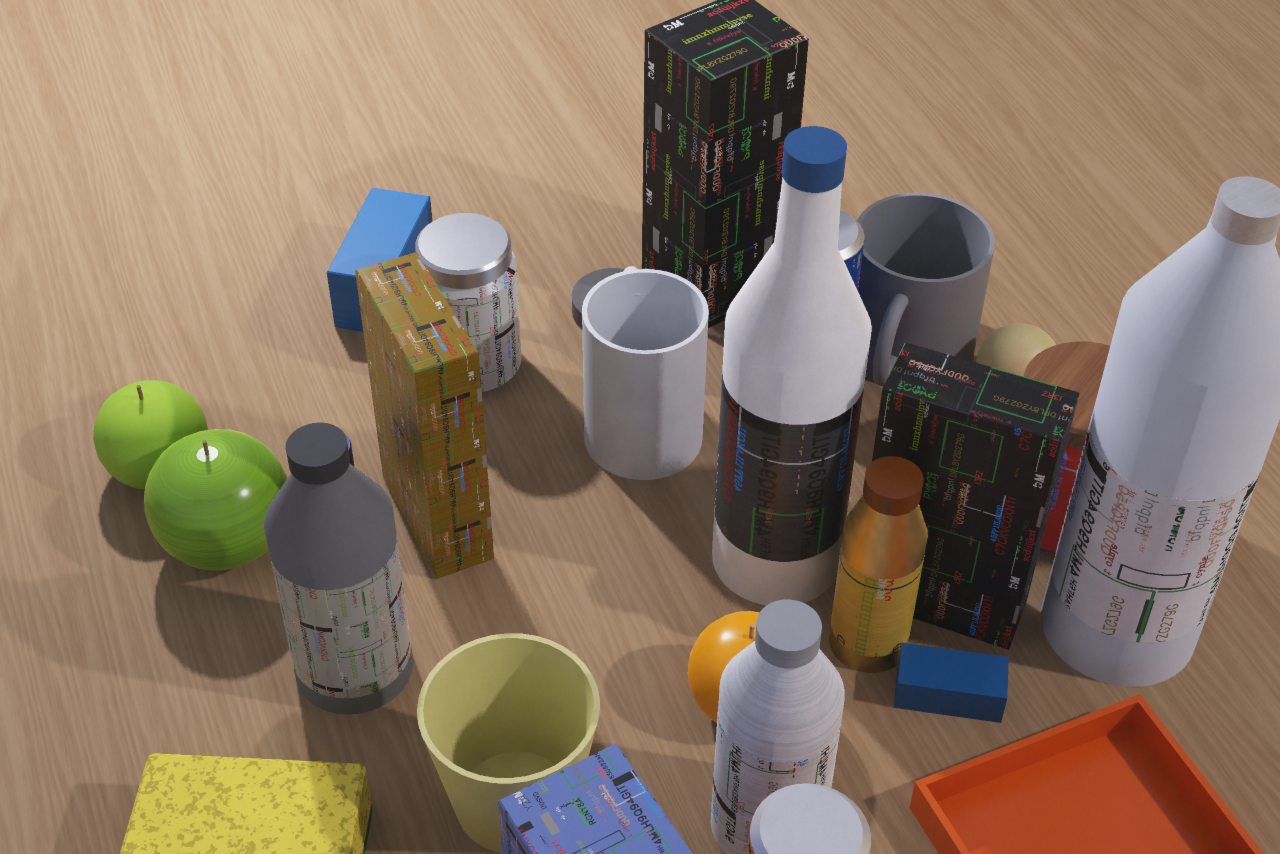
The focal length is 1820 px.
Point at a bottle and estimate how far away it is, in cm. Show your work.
Pixel: (1172, 449)
Edge pixels: (1094, 407), (1266, 452)
Span in the image = sqrt((1266 - 1094)^2 + (452 - 407)^2) = 178 px
Actual span: about 8.5 cm
Depth = focal length * actual span / span in the image = 1820 * 8.5 / 178 = 86.9 cm
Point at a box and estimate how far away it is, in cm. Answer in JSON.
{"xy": [427, 412], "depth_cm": 96.9}
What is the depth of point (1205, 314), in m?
0.842
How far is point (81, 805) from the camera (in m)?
0.956
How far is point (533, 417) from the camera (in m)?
1.159
